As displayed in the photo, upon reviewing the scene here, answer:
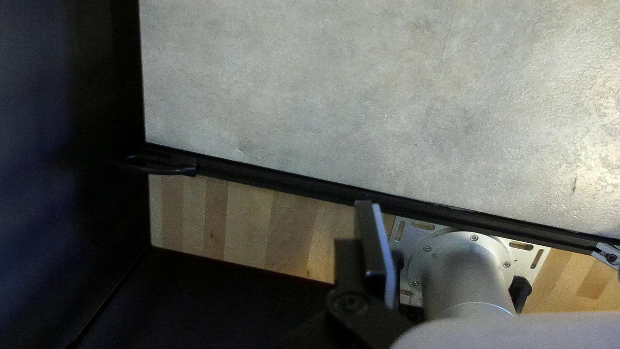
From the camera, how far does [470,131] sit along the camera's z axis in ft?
1.55

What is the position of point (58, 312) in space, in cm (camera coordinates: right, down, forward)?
(-40.3, 22.2, 72.4)

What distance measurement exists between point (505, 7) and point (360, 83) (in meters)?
0.15

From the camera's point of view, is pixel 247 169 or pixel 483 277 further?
pixel 247 169

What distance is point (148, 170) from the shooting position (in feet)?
1.70

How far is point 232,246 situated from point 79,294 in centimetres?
36.0

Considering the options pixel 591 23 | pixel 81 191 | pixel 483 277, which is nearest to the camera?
pixel 591 23

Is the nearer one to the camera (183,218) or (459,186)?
(459,186)

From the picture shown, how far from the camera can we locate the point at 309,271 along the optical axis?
596 mm

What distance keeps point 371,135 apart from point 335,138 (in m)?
0.04

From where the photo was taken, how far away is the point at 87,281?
0.79 meters

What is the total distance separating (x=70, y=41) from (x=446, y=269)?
51.9 centimetres

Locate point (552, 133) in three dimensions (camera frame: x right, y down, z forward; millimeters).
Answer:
(249, -42, 460)

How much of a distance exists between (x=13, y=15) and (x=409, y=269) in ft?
1.70

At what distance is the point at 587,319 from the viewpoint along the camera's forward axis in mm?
77

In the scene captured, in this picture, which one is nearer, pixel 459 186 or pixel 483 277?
pixel 483 277

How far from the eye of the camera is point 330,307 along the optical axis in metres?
0.10

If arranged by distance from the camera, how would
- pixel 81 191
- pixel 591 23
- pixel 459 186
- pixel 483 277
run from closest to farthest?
pixel 591 23 < pixel 483 277 < pixel 459 186 < pixel 81 191

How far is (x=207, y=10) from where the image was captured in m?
0.46

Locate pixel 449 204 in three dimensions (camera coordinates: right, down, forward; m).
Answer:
(0.160, 0.035, 0.513)

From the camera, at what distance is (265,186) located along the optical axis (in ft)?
1.73

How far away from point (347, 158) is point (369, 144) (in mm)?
30

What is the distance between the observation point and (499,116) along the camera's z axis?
0.46 metres
